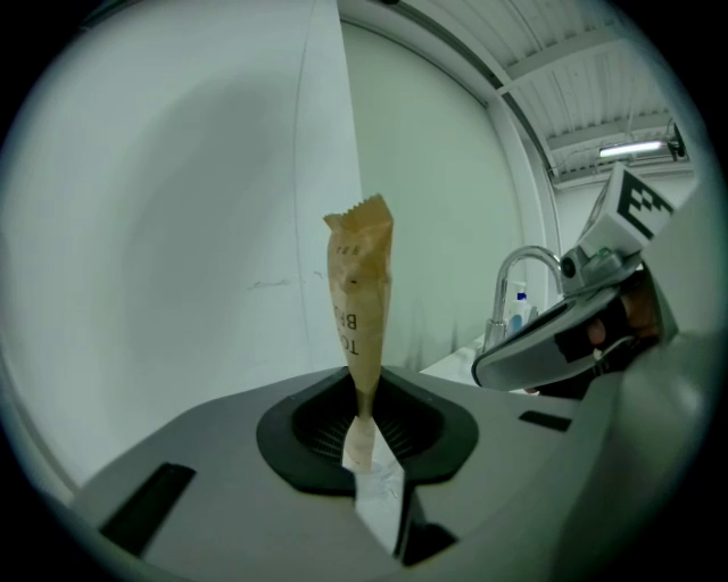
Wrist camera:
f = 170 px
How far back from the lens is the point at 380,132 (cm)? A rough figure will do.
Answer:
~40 centimetres
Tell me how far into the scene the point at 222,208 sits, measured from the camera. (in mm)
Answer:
~149 millimetres
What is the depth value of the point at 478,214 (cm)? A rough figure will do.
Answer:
~63 centimetres
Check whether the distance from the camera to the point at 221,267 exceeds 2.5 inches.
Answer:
yes
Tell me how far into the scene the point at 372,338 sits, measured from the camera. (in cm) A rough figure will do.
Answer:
~8 centimetres
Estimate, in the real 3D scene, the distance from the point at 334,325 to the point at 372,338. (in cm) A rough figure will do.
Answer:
~15 centimetres
